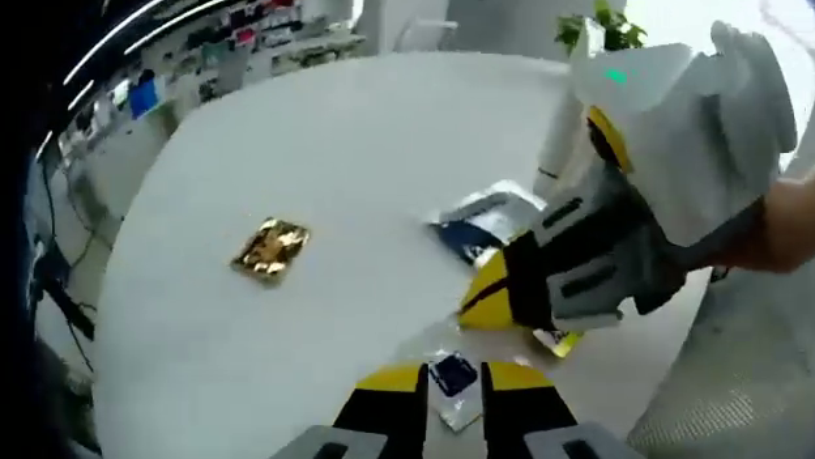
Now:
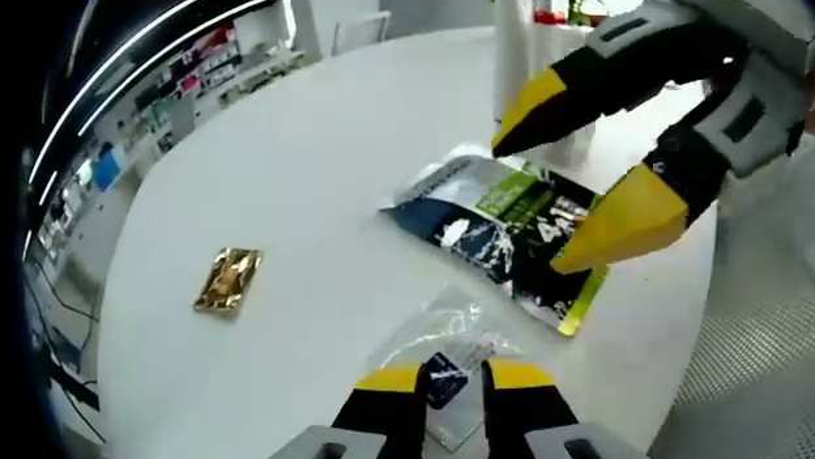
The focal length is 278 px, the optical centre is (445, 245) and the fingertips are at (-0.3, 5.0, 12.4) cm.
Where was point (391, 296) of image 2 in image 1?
[423, 300]
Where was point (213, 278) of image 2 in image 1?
[256, 244]
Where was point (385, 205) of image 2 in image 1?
[431, 220]
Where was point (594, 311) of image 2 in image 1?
[583, 342]
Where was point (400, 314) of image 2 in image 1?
[424, 319]
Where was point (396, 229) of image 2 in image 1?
[437, 243]
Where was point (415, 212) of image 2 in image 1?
[456, 232]
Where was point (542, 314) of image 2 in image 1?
[543, 336]
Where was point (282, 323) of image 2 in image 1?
[322, 301]
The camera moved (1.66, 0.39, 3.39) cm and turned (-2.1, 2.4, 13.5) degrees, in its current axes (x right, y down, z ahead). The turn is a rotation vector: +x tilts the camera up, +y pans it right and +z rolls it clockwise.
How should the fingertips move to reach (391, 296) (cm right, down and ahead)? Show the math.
Match in image 1: (423, 300)
Lens distortion: small
Corrected for the turn = (423, 300) rotated by (2.1, -2.4, -13.5) degrees = (424, 295)
Disparity in x = 424 - 391 = 33 px
Pixels from centre = 424 - 445 = -21 px
Depth = (focal length × move right - pixels from centre × move ahead) / disparity = (278 × 1.66 - (-21) × 3.39) / 33 = (461.48 - (-71.19)) / 33 = 532.67 / 33 = 16.1 cm
Right of the camera = (x - centre x) × depth / focal length = (391 - 445) × 16.1 / 278 = -3.1 cm
Down from the camera = (y - centre y) × depth / focal length = (296 - 245) × 16.1 / 278 = 3.0 cm
From the fingertips = (right, down, depth) - fingertips = (-3.1, 3.0, 16.1) - (-0.3, 5.0, 12.4) = (-2.8, -2.0, 3.7) cm
Is that point where the fingertips would close? no
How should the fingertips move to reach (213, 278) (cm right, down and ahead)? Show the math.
Match in image 1: (256, 244)
Lens distortion: too large to triangulate
Depth by eye ≈ 16.9 cm
Right of the camera ≈ -19.3 cm
Down from the camera ≈ 2.8 cm
From the fingertips = (right, down, depth) - fingertips = (-19.3, 2.8, 16.9) - (-0.3, 5.0, 12.4) = (-19.0, -2.2, 4.5) cm
Is that point where the fingertips would close? no
